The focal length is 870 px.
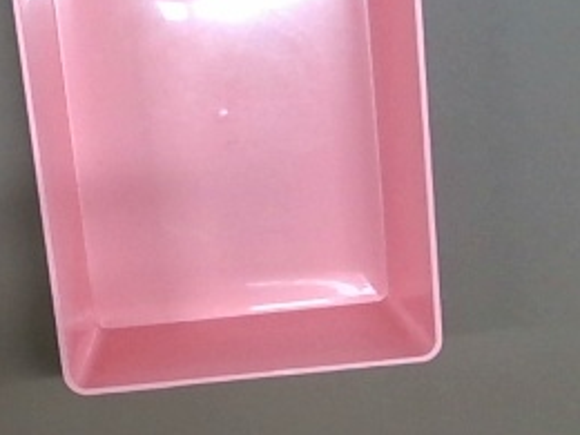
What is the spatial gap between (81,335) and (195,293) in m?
0.097

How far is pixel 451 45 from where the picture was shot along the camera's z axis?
0.629 meters

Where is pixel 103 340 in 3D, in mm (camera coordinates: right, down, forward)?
(-136, 89, 619)

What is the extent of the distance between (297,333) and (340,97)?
0.559 feet

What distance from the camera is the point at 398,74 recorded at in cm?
57.3

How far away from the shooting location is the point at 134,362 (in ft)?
1.901

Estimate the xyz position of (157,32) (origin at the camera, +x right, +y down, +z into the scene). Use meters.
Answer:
(-0.095, -0.131, 0.603)

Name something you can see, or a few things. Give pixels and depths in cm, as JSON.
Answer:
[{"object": "pink tray", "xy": [213, 121], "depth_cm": 62.0}]

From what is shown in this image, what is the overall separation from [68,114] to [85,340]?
161 millimetres

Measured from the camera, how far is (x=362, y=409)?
676 mm

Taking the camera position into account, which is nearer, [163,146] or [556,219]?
[163,146]

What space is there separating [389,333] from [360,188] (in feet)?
0.355

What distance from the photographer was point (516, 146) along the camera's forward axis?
2.129 ft

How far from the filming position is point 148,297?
2.103 feet

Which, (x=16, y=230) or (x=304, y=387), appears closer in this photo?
(x=16, y=230)

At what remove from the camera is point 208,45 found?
0.609 meters

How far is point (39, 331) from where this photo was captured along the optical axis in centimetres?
63.5
